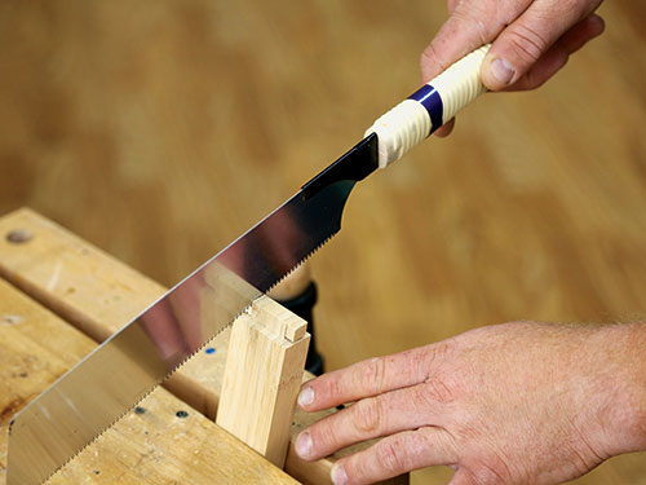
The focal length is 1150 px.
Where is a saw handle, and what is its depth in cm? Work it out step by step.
Pixel: (429, 107)
Endpoints: (379, 150), (490, 45)
Apparent span = √((490 - 379)² + (150 - 45)²) = 153 px
Actual span ≈ 9.5 cm
Depth = focal length · actual span / apparent span = 1150 · 9.5 / 153 = 71.4 cm
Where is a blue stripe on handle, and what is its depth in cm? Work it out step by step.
Pixel: (430, 105)
Endpoints: (423, 86), (439, 126)
Apparent span = √((439 - 423)² + (126 - 86)²) = 43 px
Actual span ≈ 2.7 cm
Depth = focal length · actual span / apparent span = 1150 · 2.7 / 43 = 72.2 cm
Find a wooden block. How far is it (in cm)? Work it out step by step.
Pixel: (264, 378)
Endpoints: (256, 450), (270, 299)
Apparent span = √((270 - 256)² + (450 - 299)²) = 152 px
Actual span ≈ 8.8 cm
Depth = focal length · actual span / apparent span = 1150 · 8.8 / 152 = 66.6 cm
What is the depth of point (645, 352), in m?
0.643
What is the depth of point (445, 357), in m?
0.688
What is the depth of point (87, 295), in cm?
78.7
